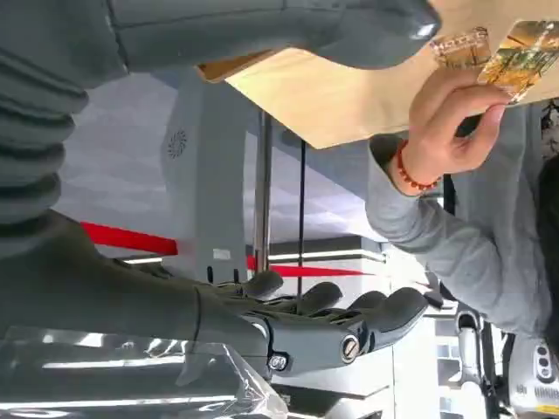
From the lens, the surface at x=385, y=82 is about 43.5 centimeters away.
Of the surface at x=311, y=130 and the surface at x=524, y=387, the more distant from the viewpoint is the surface at x=524, y=387.
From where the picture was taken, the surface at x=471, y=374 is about 156.3 centimeters away.
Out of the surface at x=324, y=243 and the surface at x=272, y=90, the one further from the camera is the surface at x=324, y=243.
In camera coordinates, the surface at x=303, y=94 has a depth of 46.7 centimeters.
